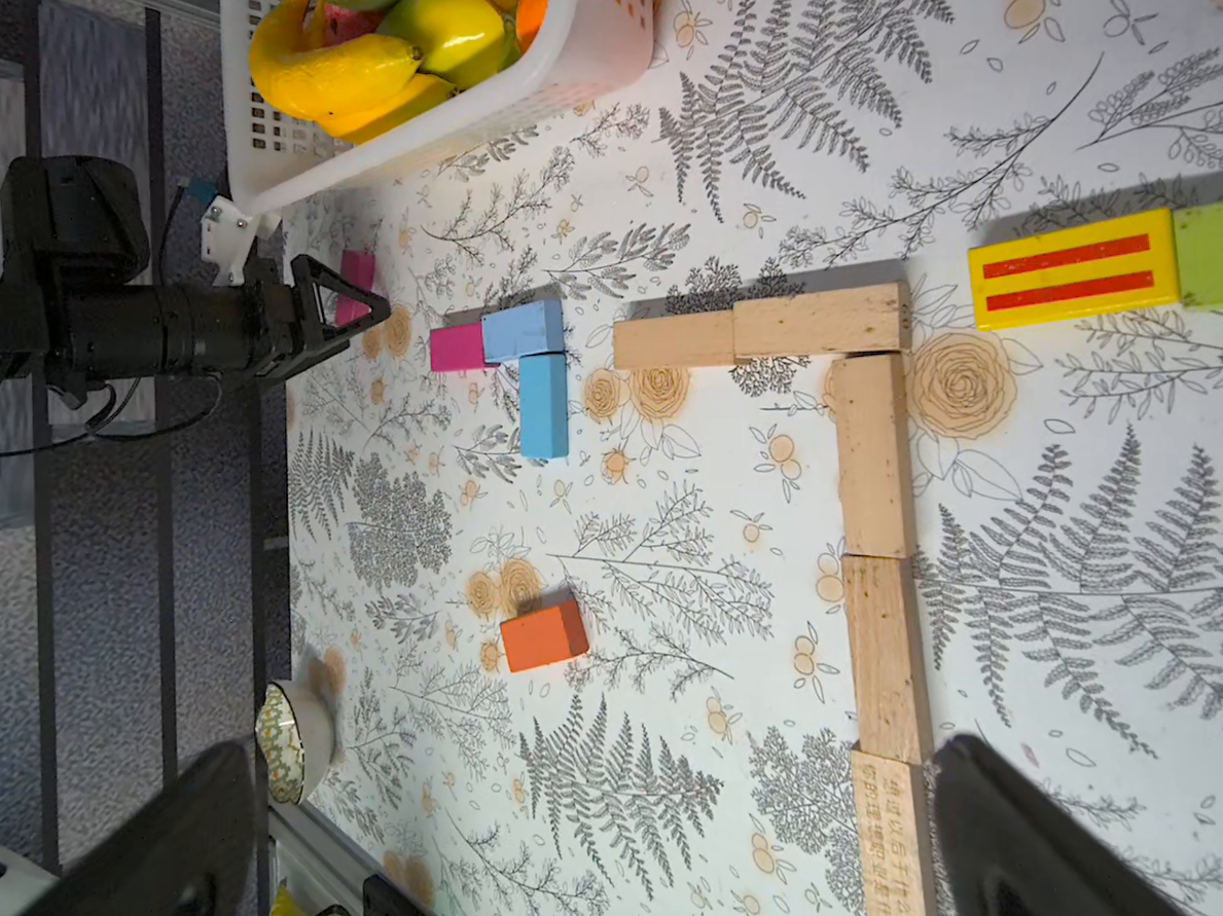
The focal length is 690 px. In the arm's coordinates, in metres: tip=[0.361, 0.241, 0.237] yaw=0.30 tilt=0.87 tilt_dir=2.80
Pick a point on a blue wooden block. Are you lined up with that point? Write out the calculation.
Blue wooden block: pixel (547, 415)
Going straight down, the gripper lands at: (1010, 539)
Error right in the picture ≈ -0.237 m
Error up in the picture ≈ 0.038 m
Picture right, in the arm's axes = (cos(yaw), sin(yaw)) = (cos(0.30), sin(0.30)) = (0.955, 0.296)
Picture up, in the arm's axes = (-sin(yaw), cos(yaw)) = (-0.296, 0.955)
Move = error right * picture right + error up * picture up = -0.237 * (0.955, 0.296) + 0.038 * (-0.296, 0.955) = (-0.238, -0.034) m
Goal = tip + move = (0.361, 0.241) + (-0.238, -0.034) = (0.123, 0.207) m
Distance to move = sqrt((-0.238)^2 + (-0.034)^2) = 0.240 m
Lined up (within 0.02 m)? 0.240 >= 0.02, so no
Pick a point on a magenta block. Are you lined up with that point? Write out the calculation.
Magenta block: pixel (458, 342)
Going straight down, the gripper lands at: (1010, 539)
Error right in the picture ≈ -0.322 m
Error up in the picture ≈ 0.082 m
Picture right, in the arm's axes = (cos(yaw), sin(yaw)) = (cos(0.30), sin(0.30)) = (0.955, 0.296)
Picture up, in the arm's axes = (-sin(yaw), cos(yaw)) = (-0.296, 0.955)
Move = error right * picture right + error up * picture up = -0.322 * (0.955, 0.296) + 0.082 * (-0.296, 0.955) = (-0.332, -0.017) m
Goal = tip + move = (0.361, 0.241) + (-0.332, -0.017) = (0.029, 0.224) m
Distance to move = sqrt((-0.332)^2 + (-0.017)^2) = 0.332 m
Lined up (within 0.02 m)? 0.332 >= 0.02, so no
